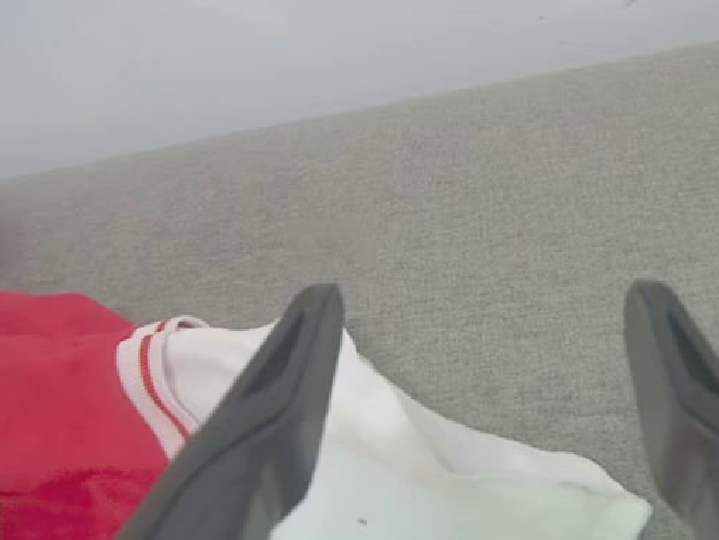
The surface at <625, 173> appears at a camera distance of 0.27 m.
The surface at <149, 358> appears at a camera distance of 0.23 m.
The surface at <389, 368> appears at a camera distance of 0.24 m.
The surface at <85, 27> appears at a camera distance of 0.52 m.
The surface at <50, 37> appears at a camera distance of 0.53 m.
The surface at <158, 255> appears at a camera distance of 0.32 m.
